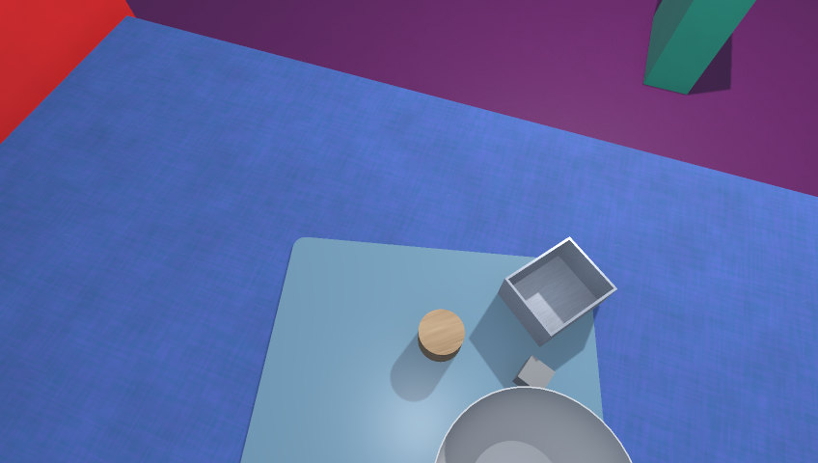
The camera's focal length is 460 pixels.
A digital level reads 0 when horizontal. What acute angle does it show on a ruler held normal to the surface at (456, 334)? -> about 90°
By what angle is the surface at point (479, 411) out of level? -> about 70°
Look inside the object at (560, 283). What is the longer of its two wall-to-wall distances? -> about 7.9 centimetres
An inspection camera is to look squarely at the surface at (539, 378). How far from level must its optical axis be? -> about 90°
